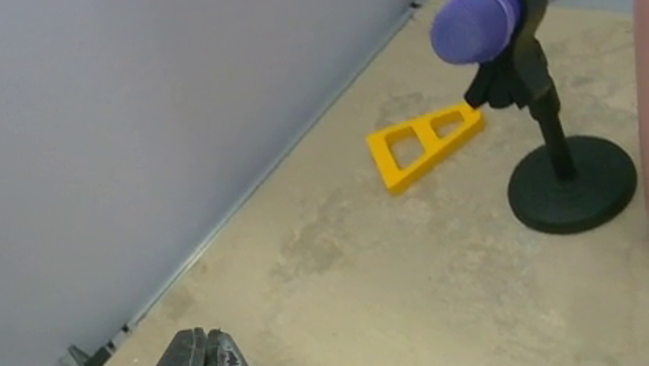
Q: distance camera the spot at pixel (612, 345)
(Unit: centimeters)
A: It's 57.8 cm away.
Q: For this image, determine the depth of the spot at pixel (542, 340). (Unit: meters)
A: About 0.605 m from the camera.
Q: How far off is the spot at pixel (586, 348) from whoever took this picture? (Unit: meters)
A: Estimated at 0.584 m.
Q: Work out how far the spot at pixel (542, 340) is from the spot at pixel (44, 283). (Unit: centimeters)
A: roughly 57.0 cm
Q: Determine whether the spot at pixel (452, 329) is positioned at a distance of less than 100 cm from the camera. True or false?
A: True
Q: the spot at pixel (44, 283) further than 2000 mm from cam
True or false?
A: False
